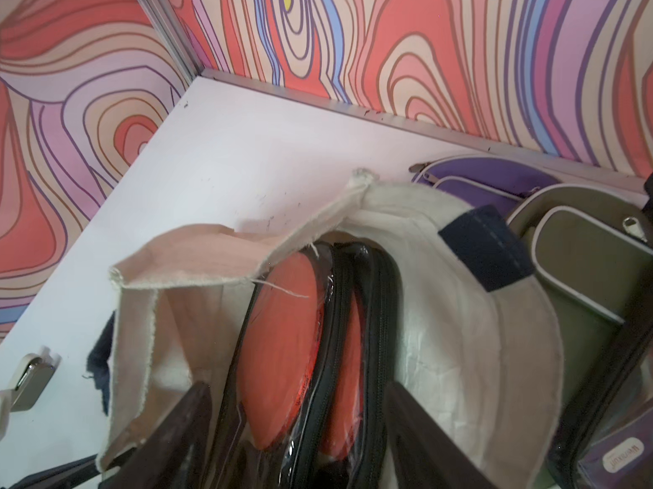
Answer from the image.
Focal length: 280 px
Quick one: lateral offset from the jaws to the purple case at (494, 181) in cm? A rough figure will do. Reply in plain English. Answer: The lateral move that lines the hand up with the purple case at (494, 181) is 23 cm to the right.
